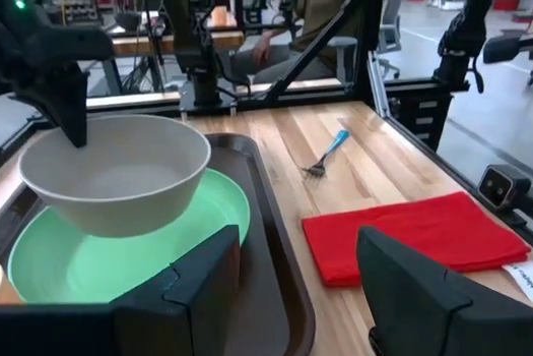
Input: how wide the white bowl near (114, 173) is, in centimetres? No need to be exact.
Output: 15 cm
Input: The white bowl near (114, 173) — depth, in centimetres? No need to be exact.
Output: 37 cm
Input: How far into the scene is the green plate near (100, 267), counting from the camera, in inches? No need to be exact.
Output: 14 in
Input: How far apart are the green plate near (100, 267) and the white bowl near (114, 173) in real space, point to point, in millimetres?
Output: 106 mm
